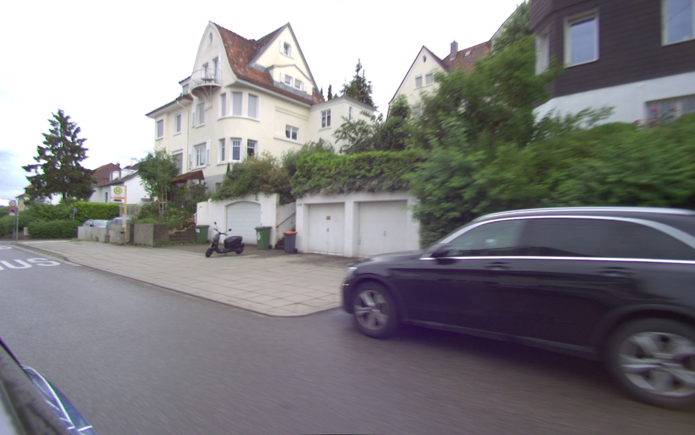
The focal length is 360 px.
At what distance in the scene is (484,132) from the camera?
9852 mm

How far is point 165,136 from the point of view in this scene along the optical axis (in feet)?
101

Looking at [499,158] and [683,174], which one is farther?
[499,158]

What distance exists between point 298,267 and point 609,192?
783 cm

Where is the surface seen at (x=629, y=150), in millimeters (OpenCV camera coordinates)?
(5183, -1140, 6507)

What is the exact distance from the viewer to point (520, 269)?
3.42m

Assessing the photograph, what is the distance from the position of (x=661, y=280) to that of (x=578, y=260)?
0.58 m

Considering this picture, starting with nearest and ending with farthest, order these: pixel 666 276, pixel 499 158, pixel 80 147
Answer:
pixel 666 276, pixel 499 158, pixel 80 147

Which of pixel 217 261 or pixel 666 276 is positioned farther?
pixel 217 261

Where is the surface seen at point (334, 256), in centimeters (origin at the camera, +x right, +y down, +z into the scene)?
(-29, 149, 1389)

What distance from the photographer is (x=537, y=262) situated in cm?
351

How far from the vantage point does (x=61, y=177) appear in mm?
41928

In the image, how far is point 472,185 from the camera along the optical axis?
308 inches

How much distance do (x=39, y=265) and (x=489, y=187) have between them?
14947 mm

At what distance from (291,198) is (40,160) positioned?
39597 millimetres

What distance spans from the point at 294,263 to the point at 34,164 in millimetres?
45035

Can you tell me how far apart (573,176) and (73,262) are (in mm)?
15761

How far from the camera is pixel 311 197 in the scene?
15664 mm

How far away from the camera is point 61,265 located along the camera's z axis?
40.7ft

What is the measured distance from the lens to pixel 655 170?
5.53 metres

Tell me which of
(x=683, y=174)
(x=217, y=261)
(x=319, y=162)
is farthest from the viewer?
(x=319, y=162)

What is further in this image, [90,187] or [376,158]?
[90,187]

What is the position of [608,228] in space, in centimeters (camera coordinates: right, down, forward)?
(239, 11, 323)
